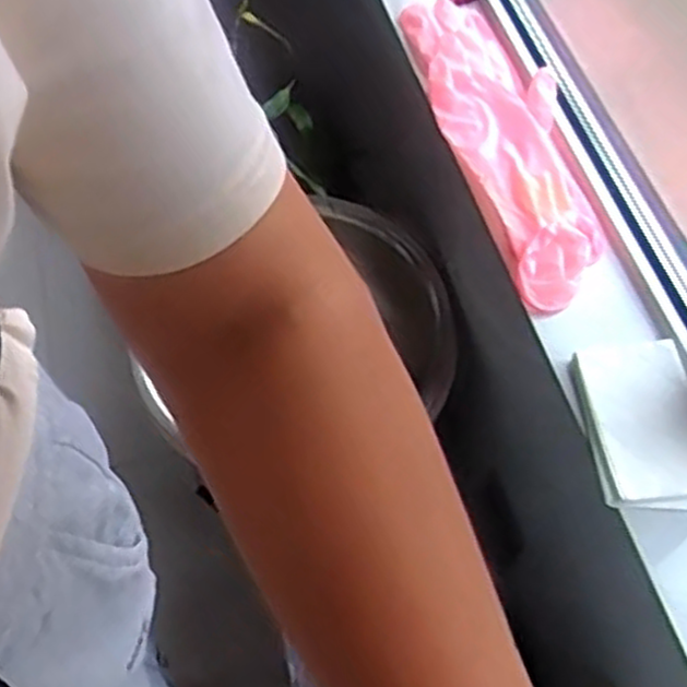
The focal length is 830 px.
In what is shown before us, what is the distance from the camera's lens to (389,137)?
0.973m

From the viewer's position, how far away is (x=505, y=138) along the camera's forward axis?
2.666 ft

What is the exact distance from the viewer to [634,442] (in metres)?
0.657

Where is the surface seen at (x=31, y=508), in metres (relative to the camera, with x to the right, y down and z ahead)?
(-0.140, 0.074, 0.374)

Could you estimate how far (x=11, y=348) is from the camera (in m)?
0.368

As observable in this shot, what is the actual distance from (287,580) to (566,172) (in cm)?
61.7

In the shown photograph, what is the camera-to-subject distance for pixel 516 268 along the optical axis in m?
0.736

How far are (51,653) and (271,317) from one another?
0.233 m

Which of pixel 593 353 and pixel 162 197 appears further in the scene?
pixel 593 353

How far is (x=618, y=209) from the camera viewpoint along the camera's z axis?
77.0 centimetres

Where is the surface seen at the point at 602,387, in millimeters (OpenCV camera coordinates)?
(209, 35, 672)

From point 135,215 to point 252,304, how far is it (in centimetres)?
5.0

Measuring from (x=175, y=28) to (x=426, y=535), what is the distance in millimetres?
165

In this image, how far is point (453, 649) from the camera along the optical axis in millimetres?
246

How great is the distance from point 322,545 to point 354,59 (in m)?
0.875

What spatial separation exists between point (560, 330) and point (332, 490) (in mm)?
494

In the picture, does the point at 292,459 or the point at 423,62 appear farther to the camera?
the point at 423,62

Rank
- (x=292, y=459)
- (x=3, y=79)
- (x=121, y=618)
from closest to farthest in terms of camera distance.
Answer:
(x=3, y=79) → (x=292, y=459) → (x=121, y=618)

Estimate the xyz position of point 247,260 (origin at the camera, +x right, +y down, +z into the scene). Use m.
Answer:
(-0.031, -0.027, 0.269)

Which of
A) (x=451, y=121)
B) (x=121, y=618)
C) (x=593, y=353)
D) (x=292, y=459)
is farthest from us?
(x=451, y=121)

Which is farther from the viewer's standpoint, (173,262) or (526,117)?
(526,117)

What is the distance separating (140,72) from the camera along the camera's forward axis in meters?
0.224

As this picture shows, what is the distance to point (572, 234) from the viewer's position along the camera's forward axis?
745mm
